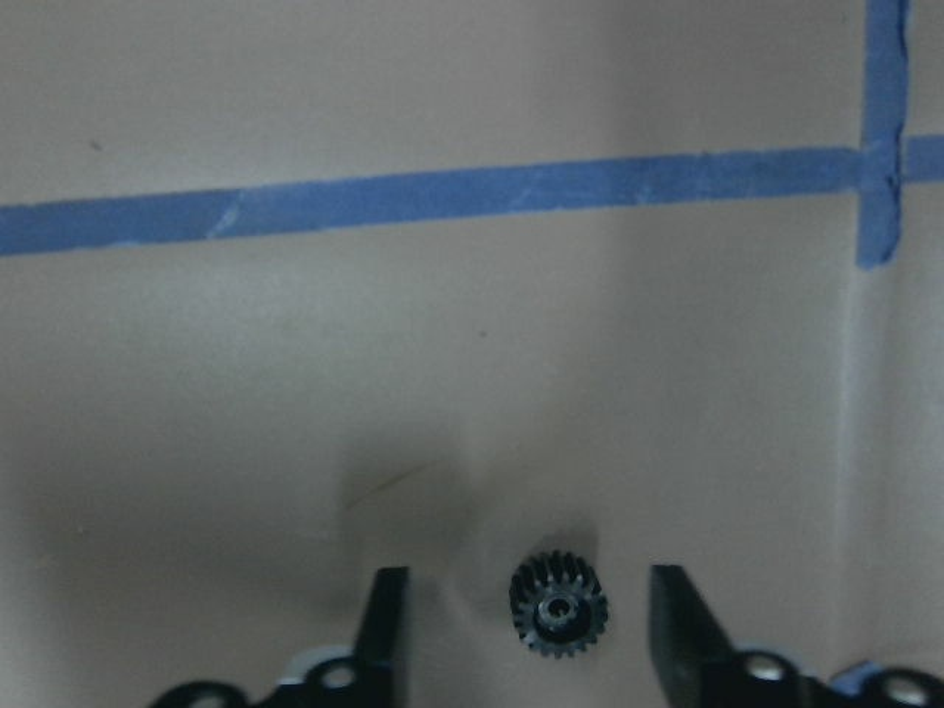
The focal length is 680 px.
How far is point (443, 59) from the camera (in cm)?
13.8
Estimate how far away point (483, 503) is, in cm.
15.8
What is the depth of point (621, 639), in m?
0.17
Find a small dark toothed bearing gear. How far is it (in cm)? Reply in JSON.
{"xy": [558, 601], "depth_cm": 16.0}
